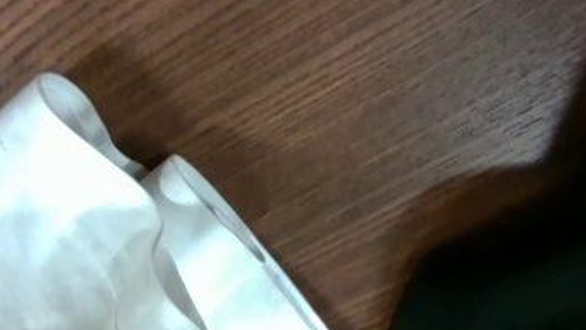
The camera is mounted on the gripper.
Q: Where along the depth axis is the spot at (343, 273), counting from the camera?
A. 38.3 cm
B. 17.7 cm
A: B. 17.7 cm
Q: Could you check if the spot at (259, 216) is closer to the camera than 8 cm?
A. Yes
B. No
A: B. No
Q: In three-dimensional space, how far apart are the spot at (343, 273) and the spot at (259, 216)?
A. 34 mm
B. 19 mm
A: A. 34 mm
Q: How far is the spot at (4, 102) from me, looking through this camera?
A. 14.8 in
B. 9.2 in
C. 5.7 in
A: C. 5.7 in
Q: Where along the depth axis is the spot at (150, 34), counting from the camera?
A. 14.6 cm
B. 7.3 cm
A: A. 14.6 cm
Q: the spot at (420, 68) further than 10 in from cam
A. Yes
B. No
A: B. No
